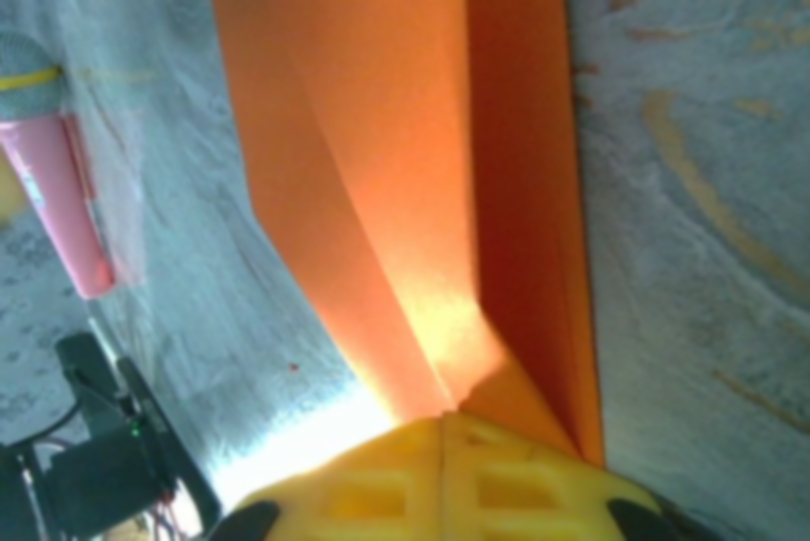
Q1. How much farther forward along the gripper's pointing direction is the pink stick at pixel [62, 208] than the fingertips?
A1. about 0.252 meters

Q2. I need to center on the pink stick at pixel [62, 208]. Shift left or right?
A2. left

